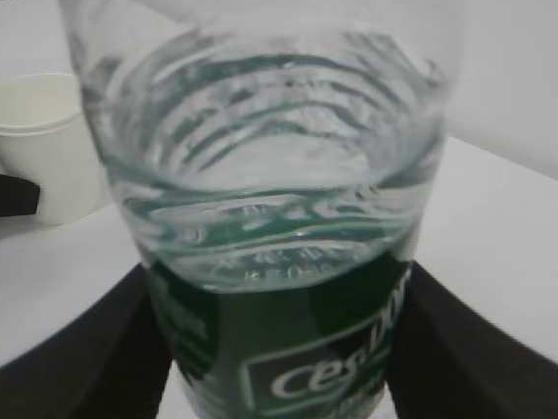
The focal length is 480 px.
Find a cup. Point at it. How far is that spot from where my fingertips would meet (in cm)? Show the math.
Where the fingertips would meet: at (273, 267), depth: about 12.1 cm
Cup: at (37, 140), depth: about 30.6 cm
Ahead = object depth - fingertip depth = 30.6 - 12.1 = 18.5 cm
Right of the fingertips: about -15.1 cm
Down from the fingertips: about -4.2 cm
Distance = sqrt(ahead^2 + right^2 + down^2) = sqrt(18.5^2 + (-15.1)^2 + (-4.2)^2) = 24.2 cm
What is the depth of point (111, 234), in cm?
34.0
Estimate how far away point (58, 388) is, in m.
0.064
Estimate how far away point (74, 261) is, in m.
0.318
